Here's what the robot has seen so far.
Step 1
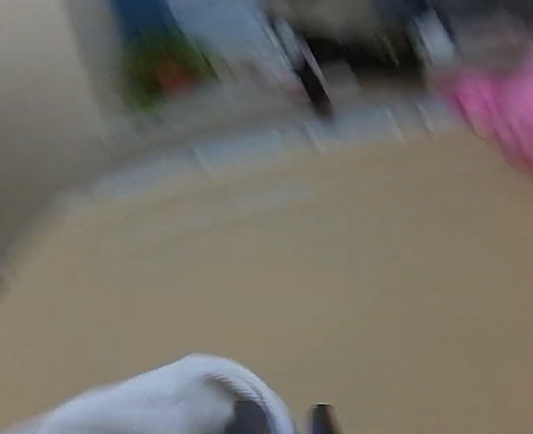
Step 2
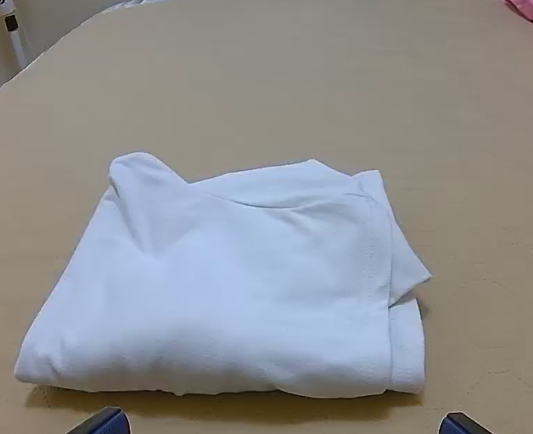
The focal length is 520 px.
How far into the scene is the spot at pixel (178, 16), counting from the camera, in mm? 1391 mm
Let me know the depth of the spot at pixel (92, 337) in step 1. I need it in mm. 809 mm
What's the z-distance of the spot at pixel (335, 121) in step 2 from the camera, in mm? 710 mm
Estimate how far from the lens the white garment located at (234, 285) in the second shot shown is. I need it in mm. 413 mm
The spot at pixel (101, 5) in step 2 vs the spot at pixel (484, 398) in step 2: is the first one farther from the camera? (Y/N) Y
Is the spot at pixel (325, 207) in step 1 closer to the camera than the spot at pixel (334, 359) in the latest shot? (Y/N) N
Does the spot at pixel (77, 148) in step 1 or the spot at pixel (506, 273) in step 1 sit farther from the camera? the spot at pixel (77, 148) in step 1
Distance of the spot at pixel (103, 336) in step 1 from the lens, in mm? 806 mm
